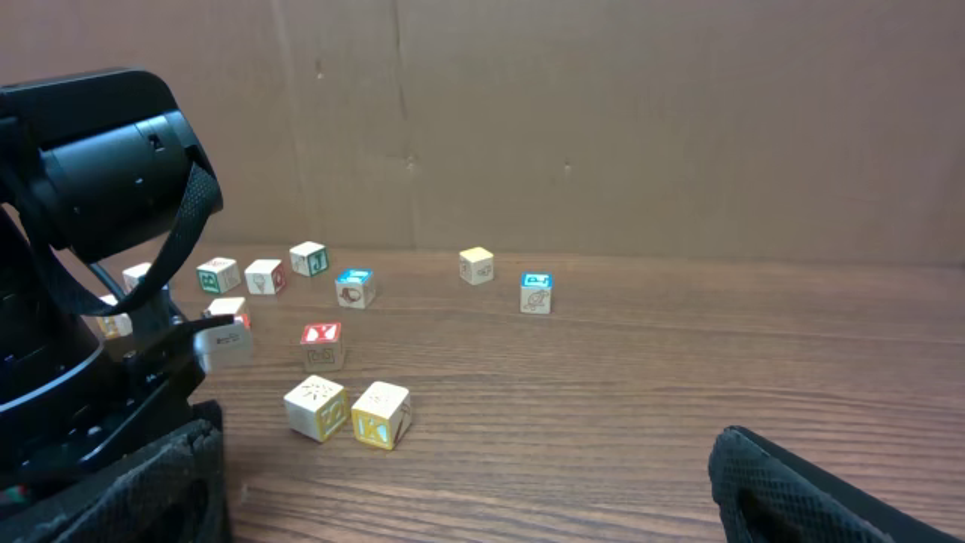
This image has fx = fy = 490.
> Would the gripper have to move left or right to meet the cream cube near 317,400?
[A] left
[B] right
[A] left
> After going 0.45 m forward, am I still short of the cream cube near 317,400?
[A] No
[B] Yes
[A] No
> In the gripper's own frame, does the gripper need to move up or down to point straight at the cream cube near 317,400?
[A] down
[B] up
[A] down
